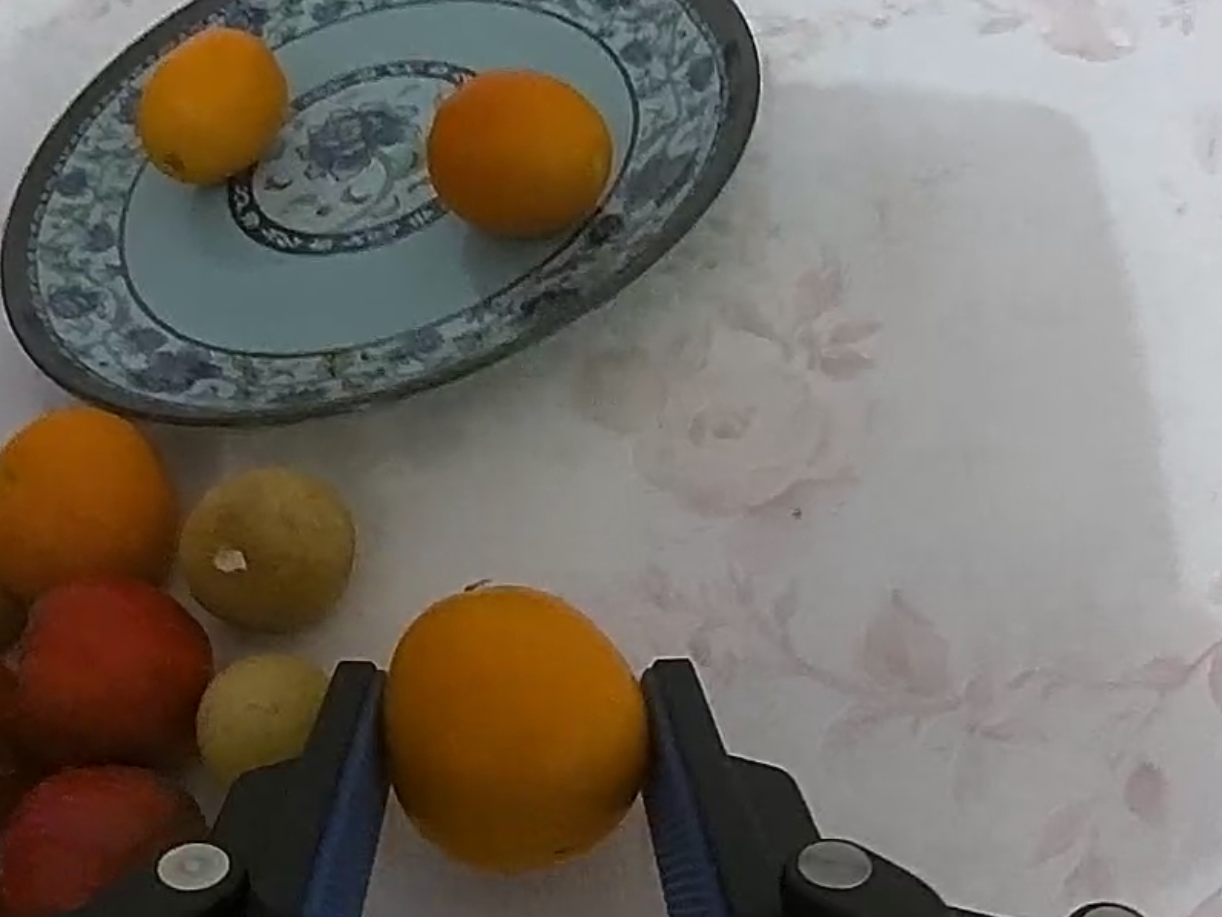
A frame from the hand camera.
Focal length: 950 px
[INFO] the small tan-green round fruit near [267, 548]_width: 2.6 centimetres
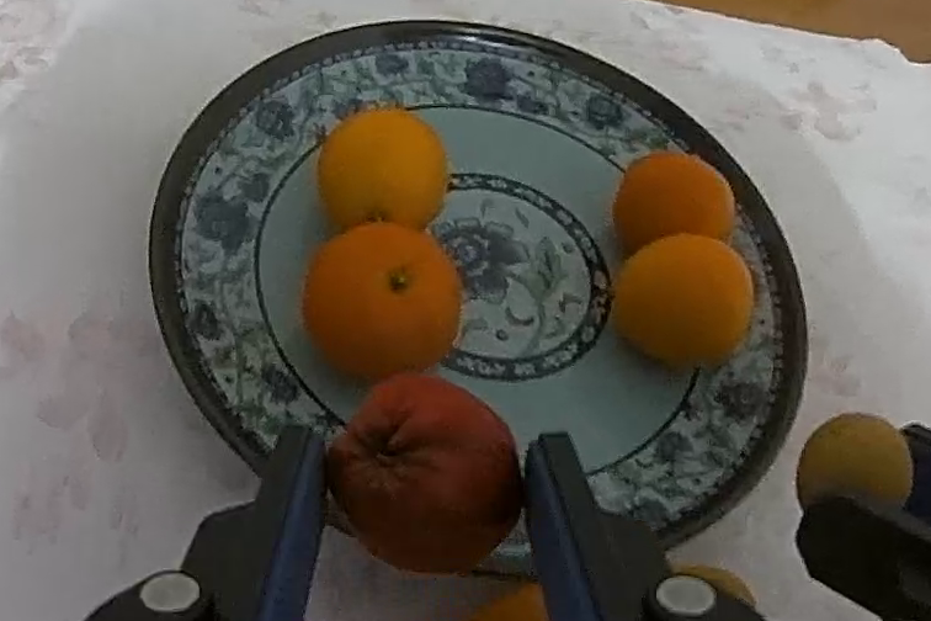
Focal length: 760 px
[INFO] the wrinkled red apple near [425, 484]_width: 3.0 centimetres
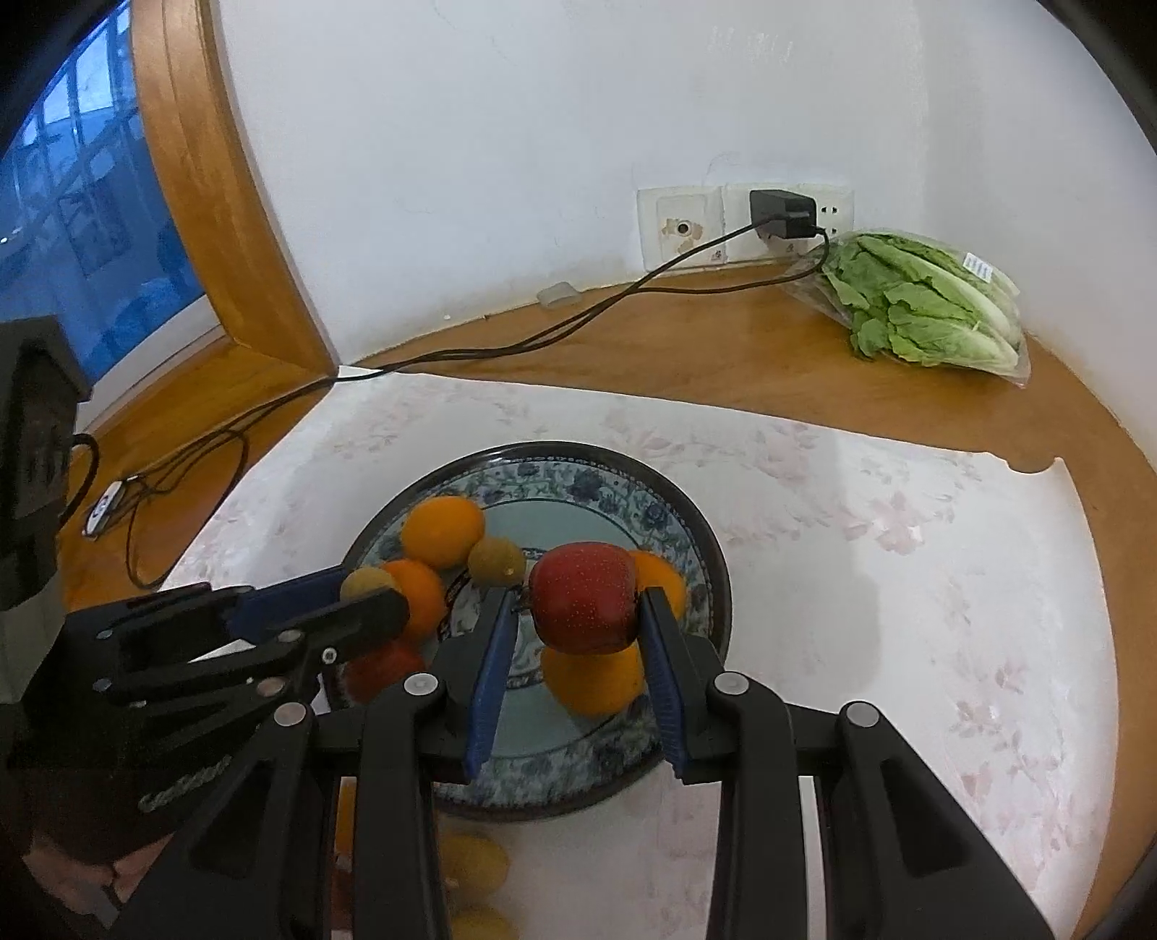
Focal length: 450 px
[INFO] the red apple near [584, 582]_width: 2.8 centimetres
